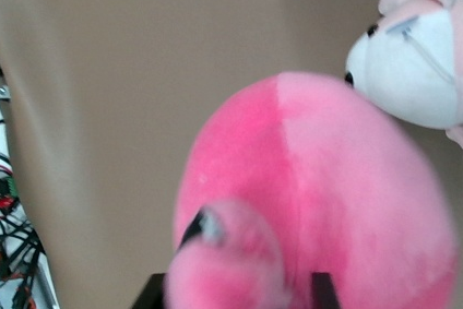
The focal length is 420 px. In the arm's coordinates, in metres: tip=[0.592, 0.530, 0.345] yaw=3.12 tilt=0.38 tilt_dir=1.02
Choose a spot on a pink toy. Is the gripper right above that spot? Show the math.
Pink toy: pixel (305, 182)
Where the gripper would land: (240, 292)
Offset right in the image ≈ 0.021 m
Offset up in the image ≈ 0.032 m
Image right, in the arm's axes = (cos(yaw), sin(yaw)) = (cos(3.12), sin(3.12)) = (-1.000, 0.022)
Image up, in the arm's axes = (-sin(yaw), cos(yaw)) = (-0.022, -1.000)
Move = offset right · image right + offset up · image up = 0.021 · (-1.000, 0.022) + 0.032 · (-0.022, -1.000) = (-0.022, -0.032) m
Target = tip + move = (0.592, 0.530) + (-0.022, -0.032) = (0.570, 0.498) m
Distance to move = √((-0.022)² + (-0.032)²) = 0.039 m
Lined up (within 0.02 m)? 0.039 ≥ 0.02, so no
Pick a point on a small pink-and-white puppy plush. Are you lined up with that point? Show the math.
Small pink-and-white puppy plush: pixel (426, 64)
Where the gripper would land: (240, 292)
Offset right in the image ≈ 0.088 m
Offset up in the image ≈ 0.045 m
Image right, in the arm's axes = (cos(yaw), sin(yaw)) = (cos(3.12), sin(3.12)) = (-1.000, 0.022)
Image up, in the arm's axes = (-sin(yaw), cos(yaw)) = (-0.022, -1.000)
Move = offset right · image right + offset up · image up = 0.088 · (-1.000, 0.022) + 0.045 · (-0.022, -1.000) = (-0.089, -0.043) m
Target = tip + move = (0.592, 0.530) + (-0.089, -0.043) = (0.503, 0.487) m
Distance to move = √((-0.089)² + (-0.043)²) = 0.099 m
Lined up (within 0.02 m)? 0.099 ≥ 0.02, so no
